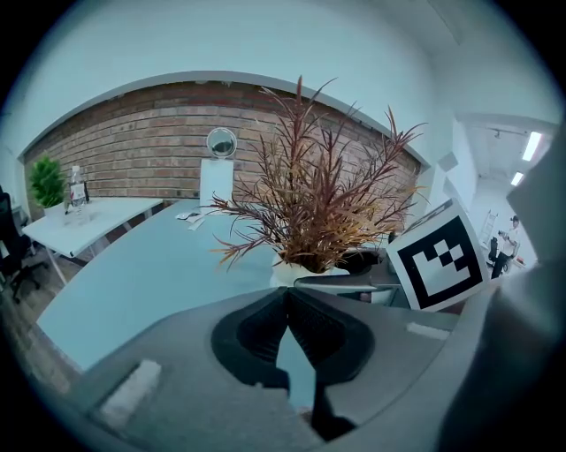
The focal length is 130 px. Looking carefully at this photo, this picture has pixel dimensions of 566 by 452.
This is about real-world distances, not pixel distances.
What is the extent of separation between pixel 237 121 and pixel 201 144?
0.22 metres

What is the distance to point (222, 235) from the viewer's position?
36.3cm

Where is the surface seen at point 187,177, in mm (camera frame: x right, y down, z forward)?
(-530, -259, 611)

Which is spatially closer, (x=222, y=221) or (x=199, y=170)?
(x=222, y=221)

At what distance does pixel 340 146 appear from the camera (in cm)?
76.0

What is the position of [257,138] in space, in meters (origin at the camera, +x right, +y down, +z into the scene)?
(-0.142, -0.463, 0.635)

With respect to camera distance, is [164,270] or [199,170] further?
[199,170]

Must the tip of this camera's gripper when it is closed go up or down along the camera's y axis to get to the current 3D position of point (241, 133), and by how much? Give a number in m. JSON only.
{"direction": "up", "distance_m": 0.531}

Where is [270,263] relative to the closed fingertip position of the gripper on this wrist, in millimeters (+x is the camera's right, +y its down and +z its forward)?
(-39, 34, 177)

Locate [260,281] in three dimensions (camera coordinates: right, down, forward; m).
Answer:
(-0.044, 0.106, 0.234)

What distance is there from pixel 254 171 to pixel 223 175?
260 millimetres

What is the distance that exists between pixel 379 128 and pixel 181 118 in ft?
4.00

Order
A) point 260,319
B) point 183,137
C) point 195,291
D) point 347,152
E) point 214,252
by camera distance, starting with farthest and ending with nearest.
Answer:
point 347,152 → point 183,137 → point 214,252 → point 195,291 → point 260,319

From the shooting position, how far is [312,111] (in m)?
0.64

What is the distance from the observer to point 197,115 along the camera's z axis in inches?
19.79

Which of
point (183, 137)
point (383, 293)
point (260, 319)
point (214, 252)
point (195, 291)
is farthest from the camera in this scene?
point (183, 137)

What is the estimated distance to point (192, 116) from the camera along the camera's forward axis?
496mm

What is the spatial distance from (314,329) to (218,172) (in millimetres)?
535

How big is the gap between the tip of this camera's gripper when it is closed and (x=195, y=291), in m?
0.18

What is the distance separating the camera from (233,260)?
27.2cm

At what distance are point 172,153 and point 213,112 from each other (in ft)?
1.00

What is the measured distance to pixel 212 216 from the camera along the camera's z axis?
0.48 meters

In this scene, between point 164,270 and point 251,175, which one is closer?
point 164,270

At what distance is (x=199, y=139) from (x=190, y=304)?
75.6 cm

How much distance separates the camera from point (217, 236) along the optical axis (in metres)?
0.35

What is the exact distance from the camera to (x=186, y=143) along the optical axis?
0.54m

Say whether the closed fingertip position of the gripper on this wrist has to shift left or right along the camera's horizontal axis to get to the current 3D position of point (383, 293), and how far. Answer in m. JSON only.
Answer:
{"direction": "right", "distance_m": 0.075}
